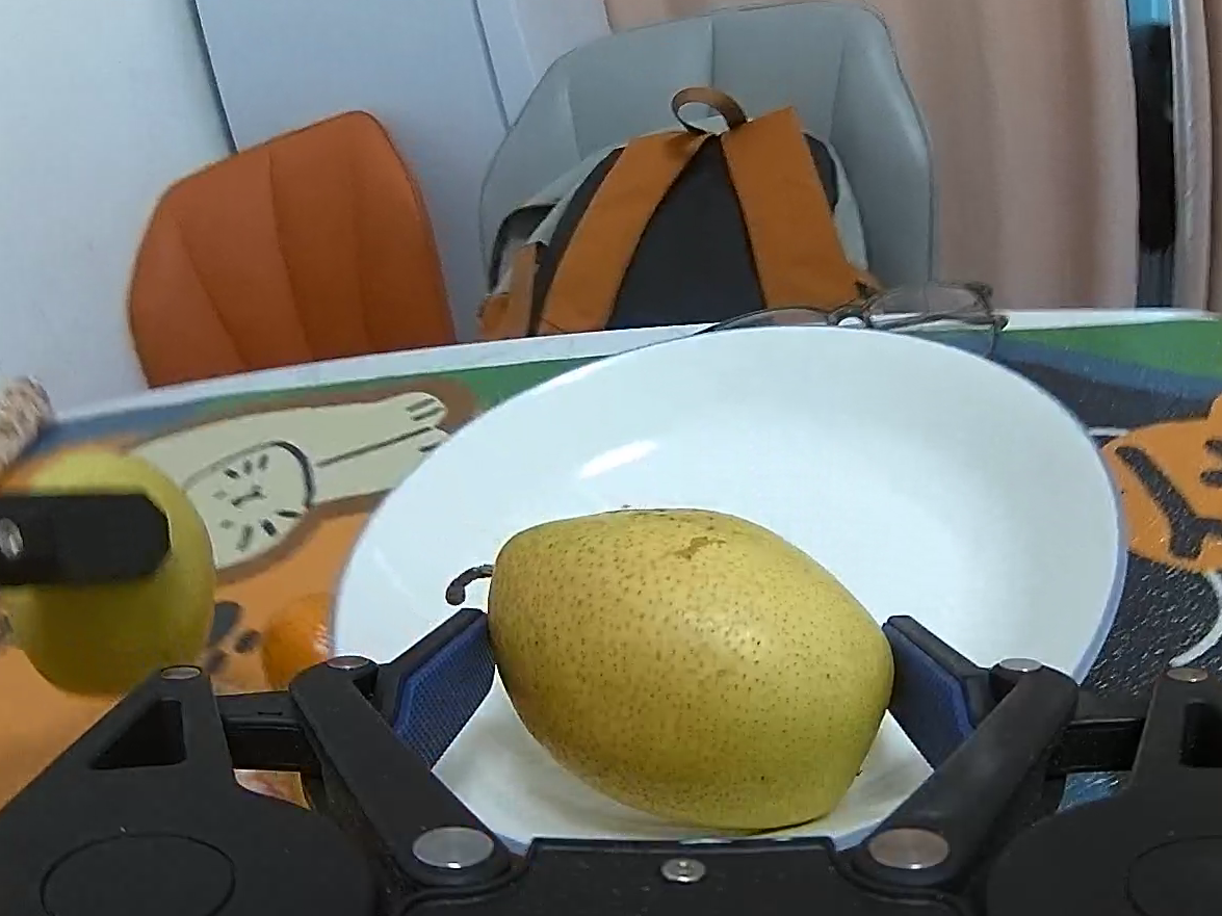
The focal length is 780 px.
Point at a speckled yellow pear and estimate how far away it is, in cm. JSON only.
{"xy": [693, 668], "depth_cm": 10.7}
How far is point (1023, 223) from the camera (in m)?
1.298
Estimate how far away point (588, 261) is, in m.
0.639
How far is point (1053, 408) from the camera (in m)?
0.201
